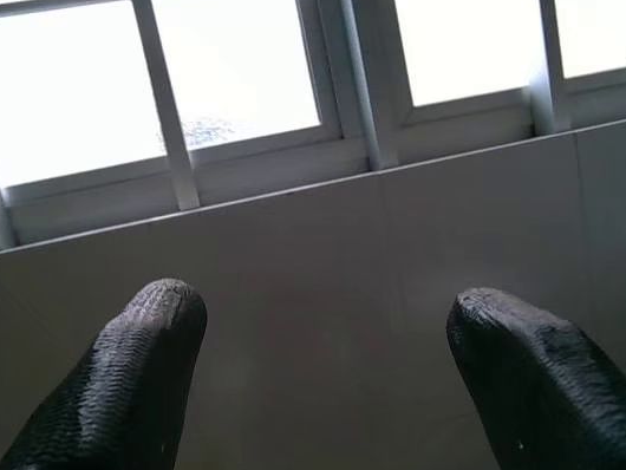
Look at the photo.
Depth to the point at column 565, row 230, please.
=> About 45.0 cm.
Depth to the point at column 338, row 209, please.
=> About 40.0 cm.
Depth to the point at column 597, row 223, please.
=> About 45.7 cm.
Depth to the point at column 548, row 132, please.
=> About 51.1 cm.
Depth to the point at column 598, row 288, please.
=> About 46.3 cm.
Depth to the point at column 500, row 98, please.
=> About 52.3 cm.
